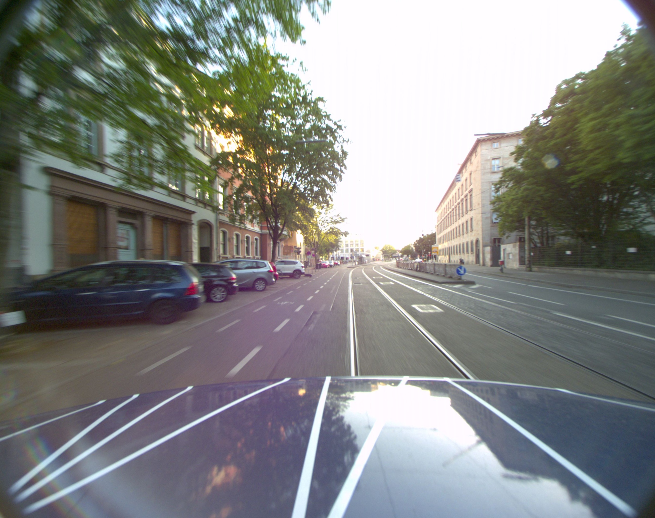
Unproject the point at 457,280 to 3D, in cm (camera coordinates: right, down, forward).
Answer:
(849, 124, 1520)

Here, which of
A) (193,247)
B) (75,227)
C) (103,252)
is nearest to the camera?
(75,227)

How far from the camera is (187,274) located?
631 cm

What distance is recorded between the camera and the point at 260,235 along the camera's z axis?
27.0 m

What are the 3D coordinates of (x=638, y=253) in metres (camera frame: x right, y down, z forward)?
(19.11, -0.51, 14.19)

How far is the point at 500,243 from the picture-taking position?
3580cm

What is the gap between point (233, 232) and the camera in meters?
21.0

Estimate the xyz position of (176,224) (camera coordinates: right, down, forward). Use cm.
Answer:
(-958, -230, 1451)

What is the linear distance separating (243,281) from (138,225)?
6172 millimetres

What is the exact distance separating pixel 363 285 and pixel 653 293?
12.7m

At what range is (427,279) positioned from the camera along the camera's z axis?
16397 millimetres

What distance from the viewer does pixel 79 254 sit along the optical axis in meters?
9.27

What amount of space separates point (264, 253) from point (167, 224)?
557 inches

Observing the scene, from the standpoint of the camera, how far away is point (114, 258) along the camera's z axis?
33.6ft

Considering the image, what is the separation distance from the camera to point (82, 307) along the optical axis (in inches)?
195

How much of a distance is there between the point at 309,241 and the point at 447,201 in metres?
47.6

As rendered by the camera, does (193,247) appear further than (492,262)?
No

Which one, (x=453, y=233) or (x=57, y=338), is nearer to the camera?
(x=57, y=338)

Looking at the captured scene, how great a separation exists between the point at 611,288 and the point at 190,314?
61.6 ft

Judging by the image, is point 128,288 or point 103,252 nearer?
point 128,288

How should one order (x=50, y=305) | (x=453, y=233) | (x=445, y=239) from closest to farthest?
(x=50, y=305), (x=453, y=233), (x=445, y=239)

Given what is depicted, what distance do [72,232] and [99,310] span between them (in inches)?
268

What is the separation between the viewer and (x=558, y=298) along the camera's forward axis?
963cm
